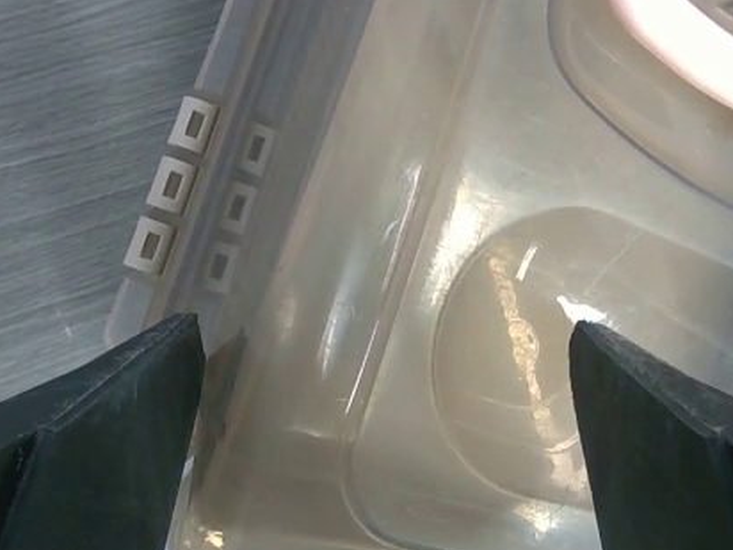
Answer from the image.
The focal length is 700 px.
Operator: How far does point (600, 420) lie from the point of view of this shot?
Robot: Point (600, 420) sits about 127 millimetres away.
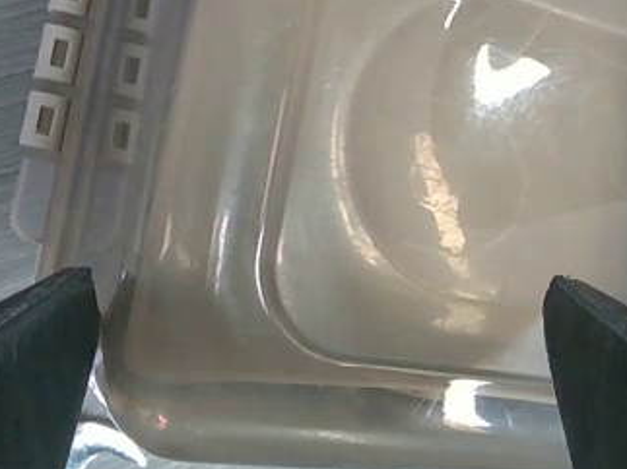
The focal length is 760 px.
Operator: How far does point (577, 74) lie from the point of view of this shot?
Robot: Point (577, 74) sits about 174 millimetres away.
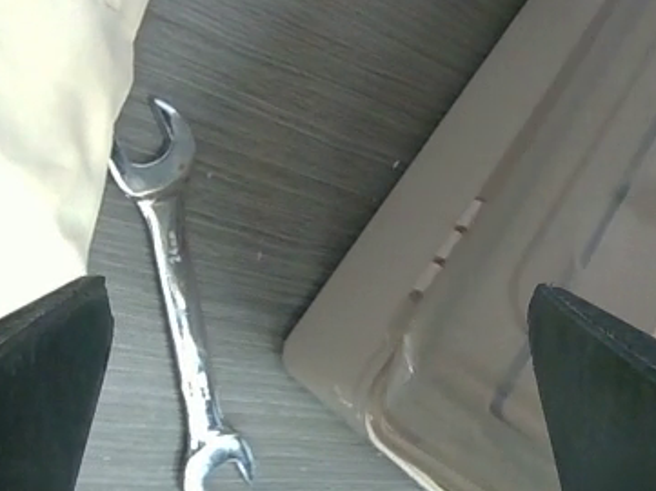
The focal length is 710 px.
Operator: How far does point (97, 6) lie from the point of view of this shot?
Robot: Point (97, 6) sits about 309 millimetres away.
